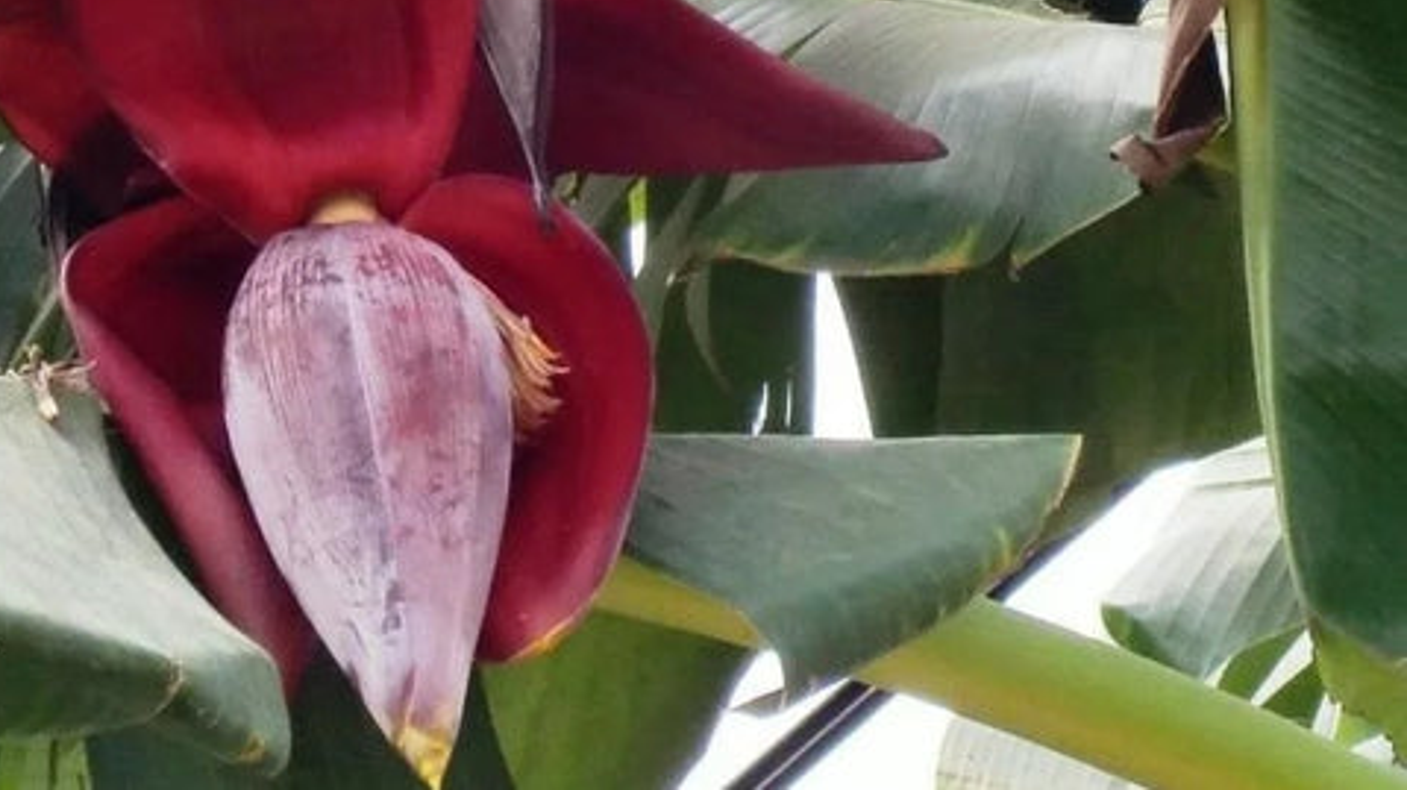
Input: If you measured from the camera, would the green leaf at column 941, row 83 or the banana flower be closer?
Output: banana flower
